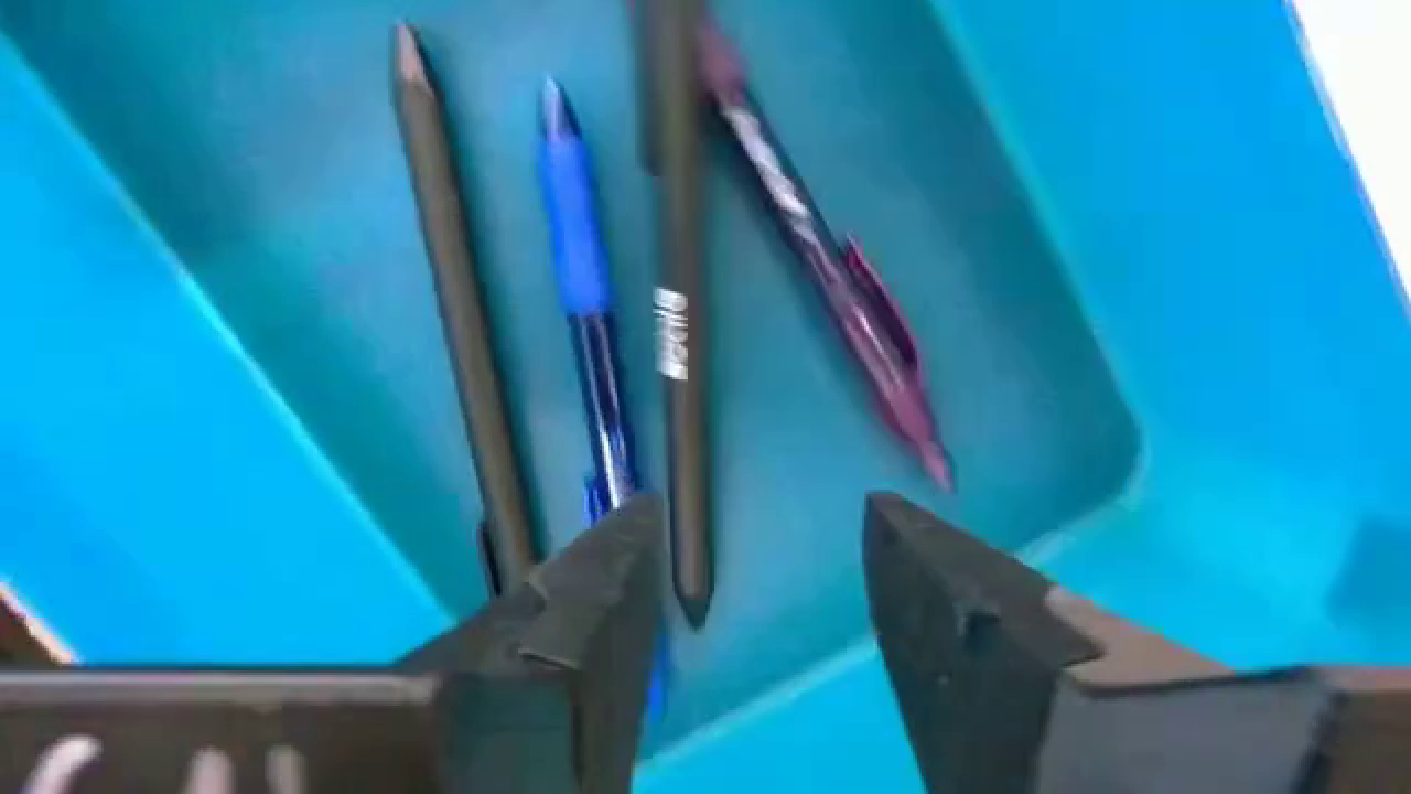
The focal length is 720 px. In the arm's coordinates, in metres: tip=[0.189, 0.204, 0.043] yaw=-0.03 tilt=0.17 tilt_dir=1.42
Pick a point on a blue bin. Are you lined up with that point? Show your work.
Blue bin: pixel (1070, 155)
Where the gripper would land: (749, 440)
Gap right in the picture: about 0.062 m
Gap up in the picture: about 0.061 m
Picture right, in the arm's axes = (cos(yaw), sin(yaw)) = (cos(-0.03), sin(-0.03)) = (1.000, -0.030)
Picture up, in the arm's axes = (-sin(yaw), cos(yaw)) = (0.030, 1.000)
Move = gap right * picture right + gap up * picture up = 0.062 * (1.000, -0.030) + 0.061 * (0.030, 1.000) = (0.064, 0.059) m
Goal = tip + move = (0.189, 0.204) + (0.064, 0.059) = (0.253, 0.263) m
Length of the move = sqrt(0.064^2 + 0.059^2) = 0.087 m
Lined up (within 0.02 m)? 0.087 >= 0.02, so no
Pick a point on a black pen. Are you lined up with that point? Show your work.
Black pen: pixel (508, 539)
Where the gripper would land: (749, 440)
Gap right in the picture: about -0.056 m
Gap up in the picture: about -0.021 m
Picture right, in the arm's axes = (cos(yaw), sin(yaw)) = (cos(-0.03), sin(-0.03)) = (1.000, -0.030)
Picture up, in the arm's axes = (-sin(yaw), cos(yaw)) = (0.030, 1.000)
Move = gap right * picture right + gap up * picture up = -0.056 * (1.000, -0.030) + (-0.021) * (0.030, 1.000) = (-0.057, -0.019) m
Goal = tip + move = (0.189, 0.204) + (-0.057, -0.019) = (0.132, 0.185) m
Length of the move = sqrt((-0.057)^2 + (-0.019)^2) = 0.060 m
Lined up (within 0.02 m)? 0.060 >= 0.02, so no
